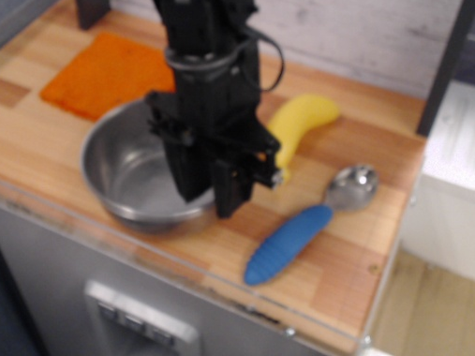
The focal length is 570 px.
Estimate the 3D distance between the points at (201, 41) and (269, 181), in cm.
8.5
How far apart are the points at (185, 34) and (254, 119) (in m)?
0.066
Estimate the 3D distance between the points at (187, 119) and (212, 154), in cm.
2.7
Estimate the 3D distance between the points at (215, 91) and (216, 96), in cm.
0.4
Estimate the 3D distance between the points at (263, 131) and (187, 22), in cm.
7.4
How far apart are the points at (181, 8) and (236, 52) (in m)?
0.043
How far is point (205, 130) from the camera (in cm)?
32.3
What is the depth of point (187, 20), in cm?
28.9
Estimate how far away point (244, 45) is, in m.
0.316
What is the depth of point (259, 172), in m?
0.318
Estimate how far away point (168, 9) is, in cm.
29.1
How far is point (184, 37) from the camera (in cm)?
29.6
